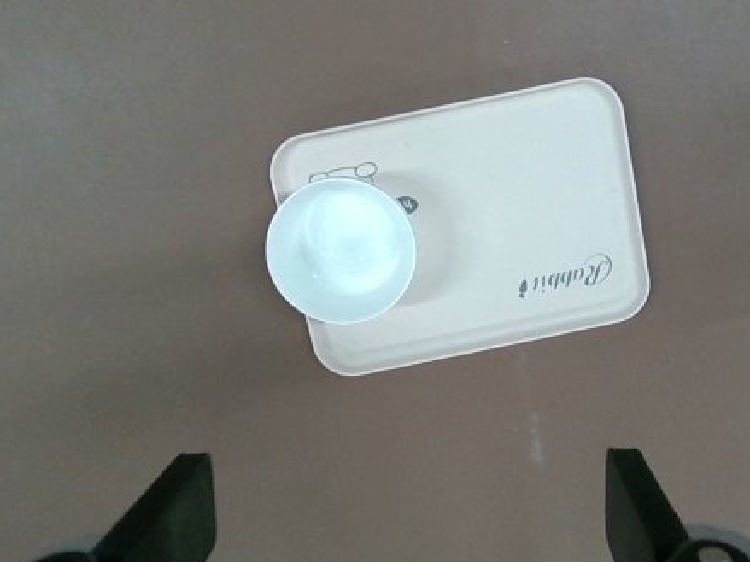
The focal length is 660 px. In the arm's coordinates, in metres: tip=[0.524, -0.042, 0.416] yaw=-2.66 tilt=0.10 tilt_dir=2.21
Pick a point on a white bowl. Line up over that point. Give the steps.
White bowl: pixel (340, 238)
Where the gripper would land: (434, 192)
Offset right in the image ~ -0.081 m
Offset up in the image ~ -0.034 m
Image right, in the arm's axes = (cos(yaw), sin(yaw)) = (cos(-2.66), sin(-2.66)) = (-0.886, -0.463)
Image up, in the arm's axes = (-sin(yaw), cos(yaw)) = (0.463, -0.886)
Move = offset right * image right + offset up * image up = -0.081 * (-0.886, -0.463) + (-0.034) * (0.463, -0.886) = (0.056, 0.068) m
Goal = tip + move = (0.524, -0.042) + (0.056, 0.068) = (0.580, 0.026) m
Length of the move = sqrt(0.056**2 + 0.068**2) = 0.088 m
Already lined up (within 0.02 m)? 0.088 >= 0.02, so no
